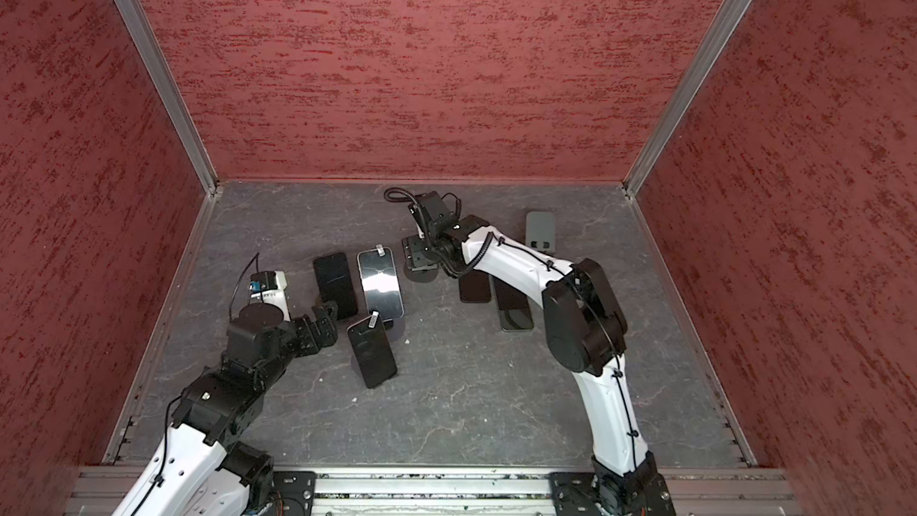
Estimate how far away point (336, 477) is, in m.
0.789
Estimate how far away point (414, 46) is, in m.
0.948
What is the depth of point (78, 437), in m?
0.773
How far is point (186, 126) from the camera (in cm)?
109.0
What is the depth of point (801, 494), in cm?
74.7
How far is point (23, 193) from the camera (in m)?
0.652
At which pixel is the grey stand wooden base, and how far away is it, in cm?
(540, 225), 103.8 cm
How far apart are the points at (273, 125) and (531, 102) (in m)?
0.642
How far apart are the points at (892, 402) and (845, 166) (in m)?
0.340
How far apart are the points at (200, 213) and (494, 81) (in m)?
0.852
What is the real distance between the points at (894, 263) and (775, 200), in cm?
21.5
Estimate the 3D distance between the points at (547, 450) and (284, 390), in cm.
50.8
